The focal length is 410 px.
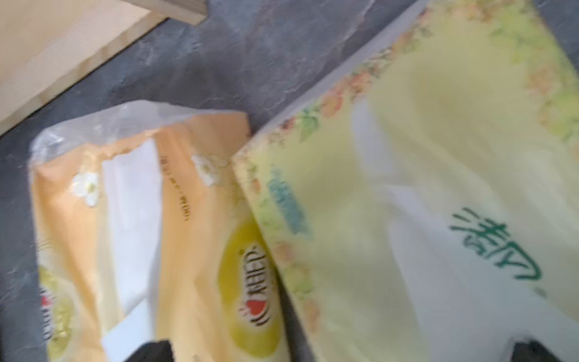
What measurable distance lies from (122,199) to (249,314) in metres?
0.061

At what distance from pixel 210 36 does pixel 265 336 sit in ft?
0.402

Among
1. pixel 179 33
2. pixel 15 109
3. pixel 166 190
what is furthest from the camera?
pixel 15 109

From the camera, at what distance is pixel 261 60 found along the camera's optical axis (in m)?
0.175

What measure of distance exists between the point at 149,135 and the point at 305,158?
63mm

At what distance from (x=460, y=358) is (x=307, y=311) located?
0.145ft

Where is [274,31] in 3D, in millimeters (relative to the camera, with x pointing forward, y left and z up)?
(170, 6, 60)

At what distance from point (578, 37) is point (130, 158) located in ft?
0.513

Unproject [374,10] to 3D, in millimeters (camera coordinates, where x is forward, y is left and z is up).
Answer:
(148, -33, 61)

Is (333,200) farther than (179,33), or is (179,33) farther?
(179,33)

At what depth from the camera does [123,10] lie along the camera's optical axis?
0.600 ft

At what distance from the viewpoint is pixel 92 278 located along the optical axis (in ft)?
0.589

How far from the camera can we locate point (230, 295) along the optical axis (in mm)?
154

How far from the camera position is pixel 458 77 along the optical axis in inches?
3.71

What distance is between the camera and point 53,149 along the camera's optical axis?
187 mm

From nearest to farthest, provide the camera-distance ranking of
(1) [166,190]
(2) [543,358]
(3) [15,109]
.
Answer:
(2) [543,358]
(1) [166,190]
(3) [15,109]

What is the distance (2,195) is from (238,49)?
0.629 ft

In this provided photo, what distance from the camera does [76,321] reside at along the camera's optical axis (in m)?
0.188

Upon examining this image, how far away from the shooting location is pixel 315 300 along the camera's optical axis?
123mm

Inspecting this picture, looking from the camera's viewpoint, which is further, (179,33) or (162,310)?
(179,33)

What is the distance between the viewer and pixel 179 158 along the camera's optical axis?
0.490 ft

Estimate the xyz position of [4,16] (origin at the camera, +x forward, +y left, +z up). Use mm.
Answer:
(239, 157, 87)

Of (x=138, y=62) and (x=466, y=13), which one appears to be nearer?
(x=466, y=13)
